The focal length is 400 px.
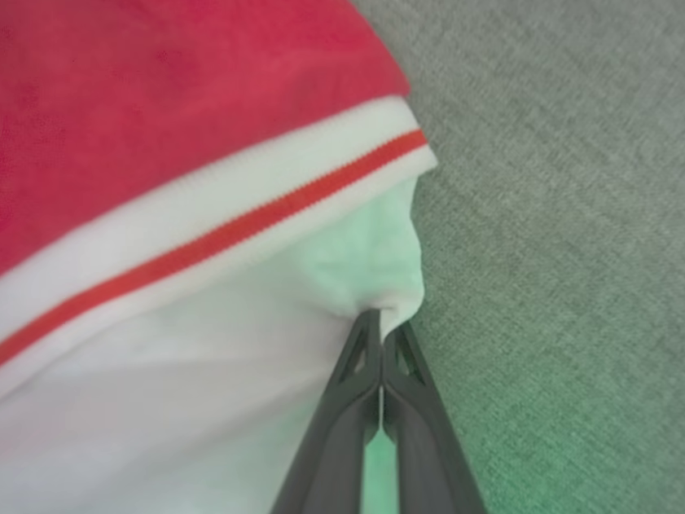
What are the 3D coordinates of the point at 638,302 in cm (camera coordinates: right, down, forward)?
(7.3, 1.1, 9.4)

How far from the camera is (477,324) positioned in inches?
3.64

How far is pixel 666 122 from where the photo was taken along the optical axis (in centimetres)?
9.4

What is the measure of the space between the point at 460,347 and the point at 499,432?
0.89 inches

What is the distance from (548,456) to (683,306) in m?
0.052

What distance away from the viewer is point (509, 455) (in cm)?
9.4

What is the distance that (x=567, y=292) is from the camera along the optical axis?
0.303 ft

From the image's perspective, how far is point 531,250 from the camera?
9.3 cm

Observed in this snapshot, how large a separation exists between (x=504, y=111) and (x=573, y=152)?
1.9cm

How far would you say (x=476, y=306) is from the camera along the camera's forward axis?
93 mm

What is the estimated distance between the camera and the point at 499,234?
0.304ft

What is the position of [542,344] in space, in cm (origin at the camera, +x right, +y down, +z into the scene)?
(4.8, 2.1, 9.3)

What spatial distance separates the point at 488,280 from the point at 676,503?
85 millimetres

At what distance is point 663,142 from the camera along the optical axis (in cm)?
9.4

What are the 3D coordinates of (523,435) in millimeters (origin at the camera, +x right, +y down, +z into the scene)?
(43, 43, 93)

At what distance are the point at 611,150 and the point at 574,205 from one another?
1.7 centimetres

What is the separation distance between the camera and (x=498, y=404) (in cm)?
9.3
